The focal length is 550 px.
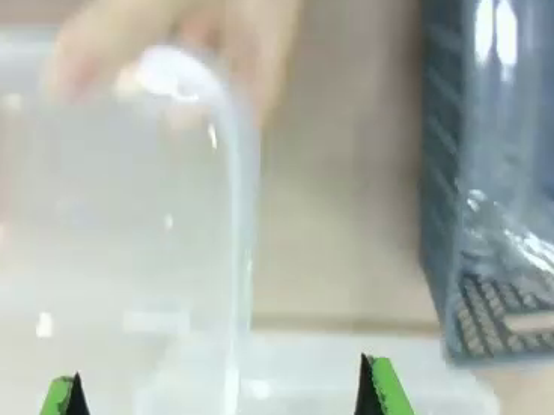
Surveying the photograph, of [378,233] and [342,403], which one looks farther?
[342,403]

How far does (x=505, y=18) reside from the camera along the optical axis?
1.291 feet

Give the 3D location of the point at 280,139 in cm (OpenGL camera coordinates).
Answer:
(0.4, 5.4, -43.5)

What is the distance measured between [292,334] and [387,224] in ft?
0.469

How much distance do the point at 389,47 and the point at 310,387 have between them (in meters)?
0.344

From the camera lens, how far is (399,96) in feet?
1.386

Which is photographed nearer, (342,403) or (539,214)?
(539,214)

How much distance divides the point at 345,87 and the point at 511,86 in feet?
0.457

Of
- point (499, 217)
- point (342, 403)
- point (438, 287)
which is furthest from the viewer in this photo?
point (342, 403)

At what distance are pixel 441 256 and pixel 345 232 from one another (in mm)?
109

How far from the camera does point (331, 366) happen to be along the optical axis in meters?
0.537

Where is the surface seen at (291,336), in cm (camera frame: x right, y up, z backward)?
(1.5, -12.4, -52.1)

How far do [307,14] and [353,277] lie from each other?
0.234 meters

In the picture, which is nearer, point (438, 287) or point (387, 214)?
point (438, 287)

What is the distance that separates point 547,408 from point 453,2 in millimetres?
508

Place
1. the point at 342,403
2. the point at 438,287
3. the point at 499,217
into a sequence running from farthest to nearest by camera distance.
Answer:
the point at 342,403
the point at 499,217
the point at 438,287

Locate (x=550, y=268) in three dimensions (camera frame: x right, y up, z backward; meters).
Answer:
(0.233, -0.046, -0.426)

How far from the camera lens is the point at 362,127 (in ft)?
1.418

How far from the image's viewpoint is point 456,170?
332mm

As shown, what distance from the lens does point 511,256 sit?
0.450 metres

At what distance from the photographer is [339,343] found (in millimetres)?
526

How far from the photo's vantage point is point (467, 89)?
0.302m

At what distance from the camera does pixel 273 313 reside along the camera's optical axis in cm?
50.9
